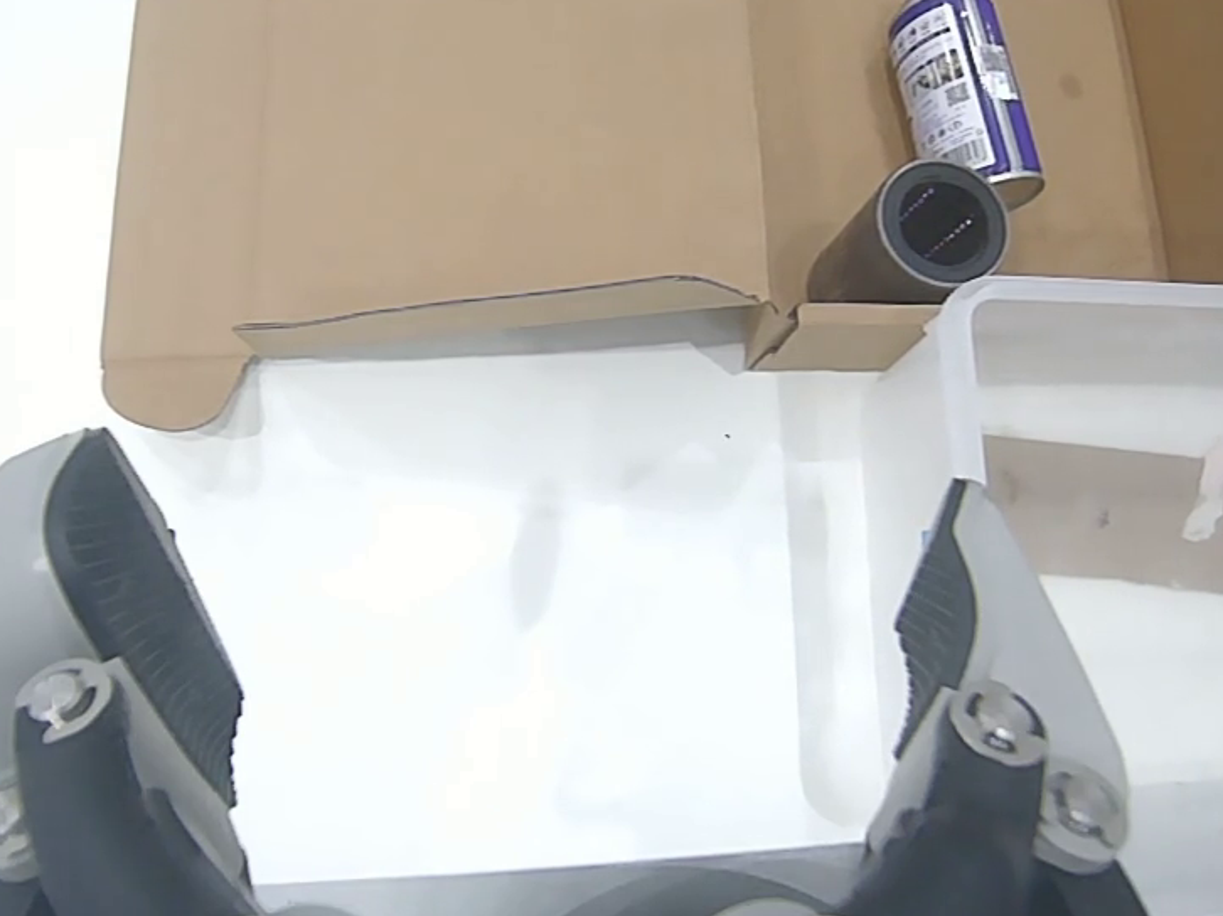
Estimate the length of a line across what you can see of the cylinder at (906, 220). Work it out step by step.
Physical size ≈ 5.0 cm
Edge pixels: (906, 167), (906, 305)
Apparent size = 305 - 167 = 138 px
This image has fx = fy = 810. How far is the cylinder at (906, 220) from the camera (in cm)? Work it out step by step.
Depth = focal length × physical size / apparent size = 810 × 5.0 / 138 = 29.3 cm
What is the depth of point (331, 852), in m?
0.308
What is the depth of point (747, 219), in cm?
29.1
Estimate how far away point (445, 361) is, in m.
0.345
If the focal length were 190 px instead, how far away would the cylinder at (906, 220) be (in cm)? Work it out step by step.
Depth = focal length × physical size / apparent size = 190 × 5.0 / 138 = 6.9 cm
